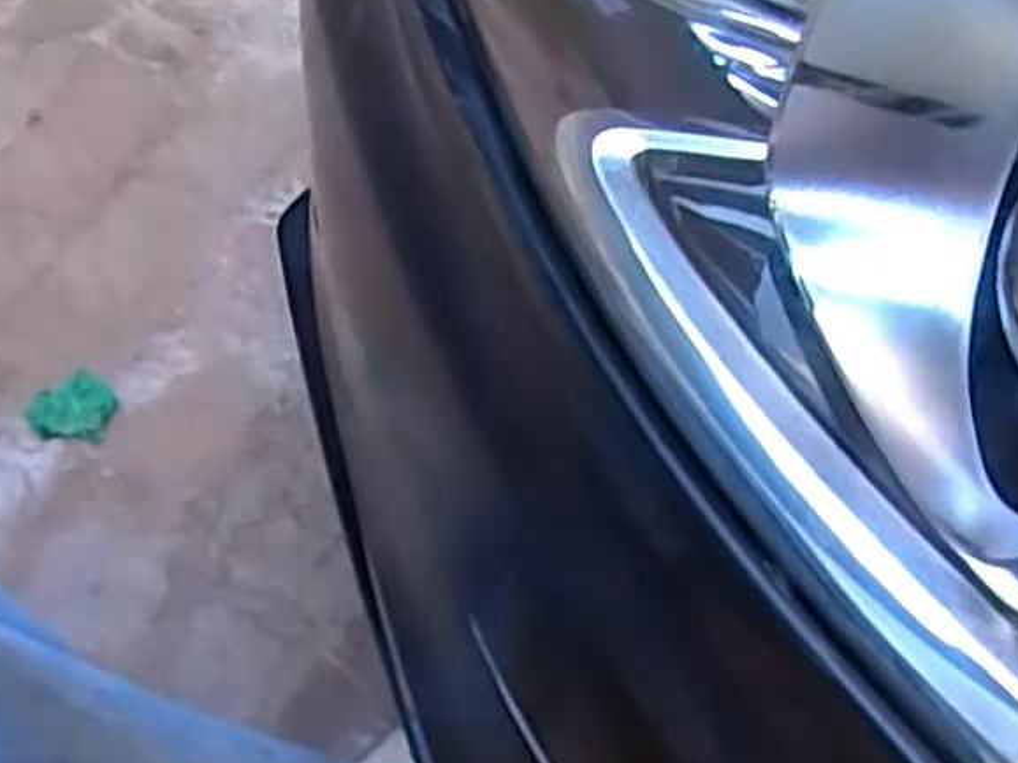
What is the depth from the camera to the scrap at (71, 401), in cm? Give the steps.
Edge pixels: (26, 407), (119, 406)
Physical size across the view ≈ 7.5 cm
Size in pixels = √((119 - 26)² + (407 - 406)²) = 93 px
Focal length ≈ 1210 px
Distance = focal length × physical size / size in pixels = 1210 × 7.5 / 93 = 97.6 cm
